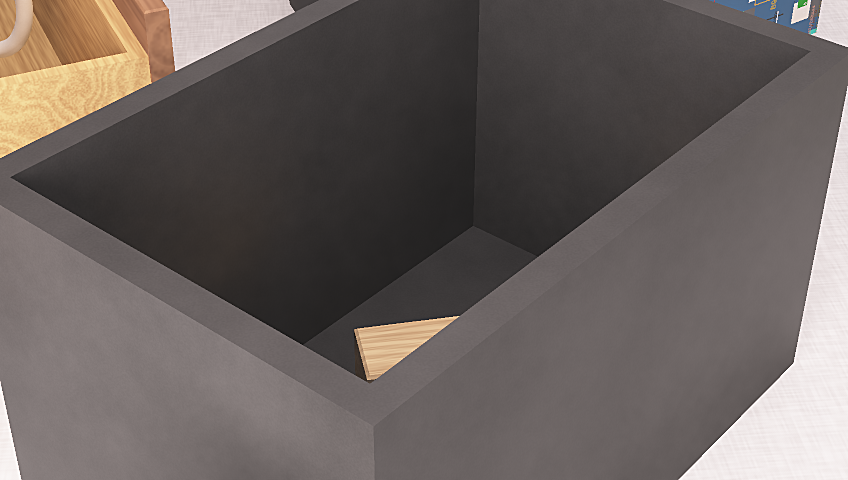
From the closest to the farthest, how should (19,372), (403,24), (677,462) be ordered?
(19,372) → (677,462) → (403,24)

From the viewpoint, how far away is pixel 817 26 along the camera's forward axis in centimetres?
99.7

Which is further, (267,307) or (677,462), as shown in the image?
(267,307)

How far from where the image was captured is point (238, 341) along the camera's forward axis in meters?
0.46

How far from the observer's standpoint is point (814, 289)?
760 mm

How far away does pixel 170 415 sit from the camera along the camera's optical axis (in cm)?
50.4

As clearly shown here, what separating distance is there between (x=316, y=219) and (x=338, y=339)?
0.07 meters

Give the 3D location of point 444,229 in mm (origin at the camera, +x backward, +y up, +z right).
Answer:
(-778, 6, 11)

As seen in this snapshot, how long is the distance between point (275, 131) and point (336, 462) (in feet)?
0.74

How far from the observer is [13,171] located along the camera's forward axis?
53.5 cm

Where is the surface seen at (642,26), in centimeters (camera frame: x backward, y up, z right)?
(-66.3, 9.6, 9.8)

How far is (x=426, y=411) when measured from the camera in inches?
17.59

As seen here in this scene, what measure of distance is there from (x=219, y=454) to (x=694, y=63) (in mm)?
288

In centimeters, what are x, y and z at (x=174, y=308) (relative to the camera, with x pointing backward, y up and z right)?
(-47.0, -2.2, -7.9)

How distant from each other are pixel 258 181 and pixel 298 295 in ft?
0.25

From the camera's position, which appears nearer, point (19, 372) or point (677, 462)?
point (19, 372)

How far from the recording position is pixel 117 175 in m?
0.57

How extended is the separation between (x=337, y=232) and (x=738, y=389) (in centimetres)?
20.0

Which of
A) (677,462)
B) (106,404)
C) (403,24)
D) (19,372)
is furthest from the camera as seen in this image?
(403,24)

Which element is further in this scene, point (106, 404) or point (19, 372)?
point (19, 372)

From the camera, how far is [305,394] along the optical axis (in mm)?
442

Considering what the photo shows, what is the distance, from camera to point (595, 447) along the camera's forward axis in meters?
0.56

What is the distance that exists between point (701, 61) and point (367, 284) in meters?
0.20
